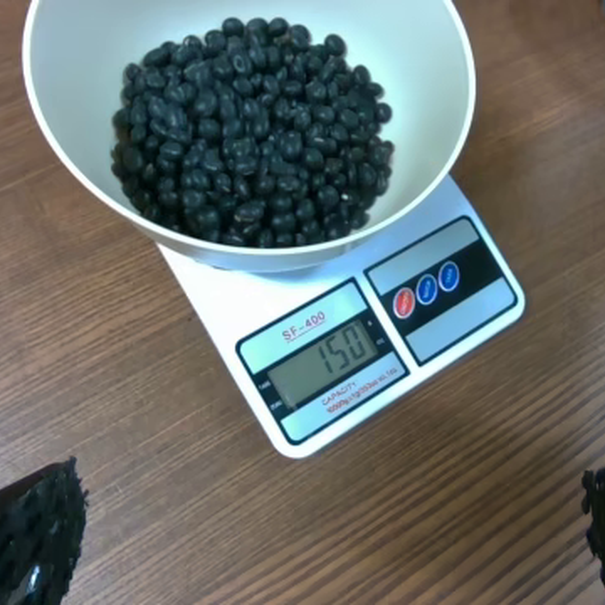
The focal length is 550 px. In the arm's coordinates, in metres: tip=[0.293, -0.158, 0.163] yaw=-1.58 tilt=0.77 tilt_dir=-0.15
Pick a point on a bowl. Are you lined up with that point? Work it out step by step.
Bowl: pixel (88, 36)
Spot straight below the gripper: (298, 482)
Gap right in the picture ≈ -0.097 m
Gap up in the picture ≈ 0.174 m
Picture right, in the arm's axes = (cos(yaw), sin(yaw)) = (cos(-1.58), sin(-1.58)) = (-0.009, -1.000)
Picture up, in the arm's axes = (-sin(yaw), cos(yaw)) = (1.000, -0.009)
Move = gap right · picture right + gap up · picture up = -0.097 · (-0.009, -1.000) + 0.174 · (1.000, -0.009) = (0.175, 0.095) m
Target = tip + move = (0.293, -0.158) + (0.175, 0.095) = (0.468, -0.063) m
Distance to move = √(0.175² + 0.095²) = 0.199 m
Lined up (within 0.02 m)? 0.199 ≥ 0.02, so no
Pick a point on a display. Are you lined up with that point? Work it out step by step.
Display: pixel (341, 352)
Spot straight below the gripper: (298, 482)
Gap right in the picture ≈ 0.017 m
Gap up in the picture ≈ 0.060 m
Picture right, in the arm's axes = (cos(yaw), sin(yaw)) = (cos(-1.58), sin(-1.58)) = (-0.009, -1.000)
Picture up, in the arm's axes = (-sin(yaw), cos(yaw)) = (1.000, -0.009)
Move = gap right · picture right + gap up · picture up = 0.017 · (-0.009, -1.000) + 0.060 · (1.000, -0.009) = (0.060, -0.018) m
Target = tip + move = (0.293, -0.158) + (0.060, -0.018) = (0.353, -0.176) m
Distance to move = √(0.060² + (-0.018)²) = 0.063 m
Lined up (within 0.02 m)? 0.063 ≥ 0.02, so no
